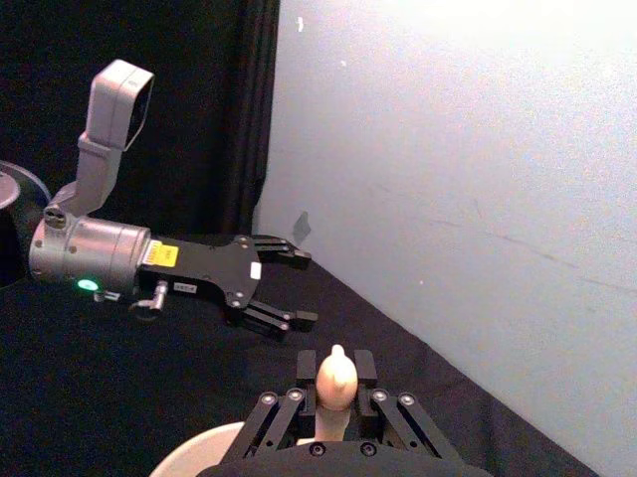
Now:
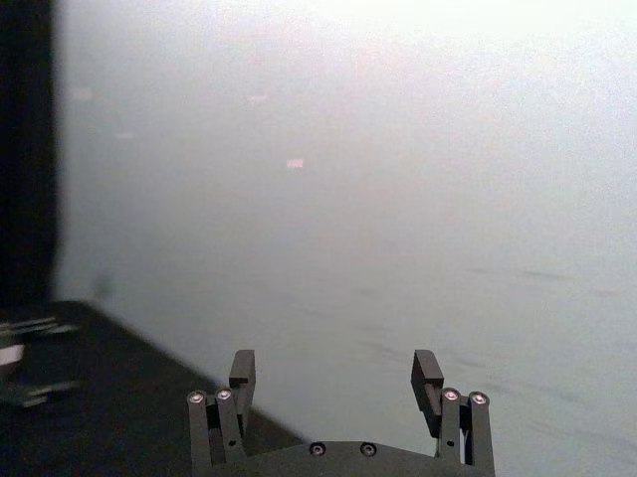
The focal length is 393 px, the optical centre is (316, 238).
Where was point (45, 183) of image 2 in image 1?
[256, 119]
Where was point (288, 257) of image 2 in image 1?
[568, 205]
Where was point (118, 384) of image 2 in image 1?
[326, 325]
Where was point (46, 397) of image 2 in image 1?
[289, 324]
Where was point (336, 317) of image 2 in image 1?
out of view
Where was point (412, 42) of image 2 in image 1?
out of view
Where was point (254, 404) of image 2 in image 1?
[478, 382]
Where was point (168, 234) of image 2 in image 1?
[386, 171]
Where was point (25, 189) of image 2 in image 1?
[240, 124]
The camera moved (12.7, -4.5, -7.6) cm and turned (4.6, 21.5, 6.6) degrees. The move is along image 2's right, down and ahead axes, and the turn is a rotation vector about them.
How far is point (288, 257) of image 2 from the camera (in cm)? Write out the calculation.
Match in image 1: (568, 205)
Lens distortion: small
Corrected for the turn = (568, 205) rotated by (-4.6, -21.5, -6.6) degrees = (390, 223)
Parallax in x = 390 - 288 = 102 px
Pixels from centre = 390 - 316 = 74 px
Depth = (focal length * move right - pixels from centre * move ahead) / parallax = (393 * 12.7 - 74 * (-7.6)) / 102 = (4991.1 - (-562.4)) / 102 = 5553.5 / 102 = 54.4 cm
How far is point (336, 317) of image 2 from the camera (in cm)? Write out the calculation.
Match in image 1: out of view, so can't triangulate
Estimated depth ≈ 49.4 cm
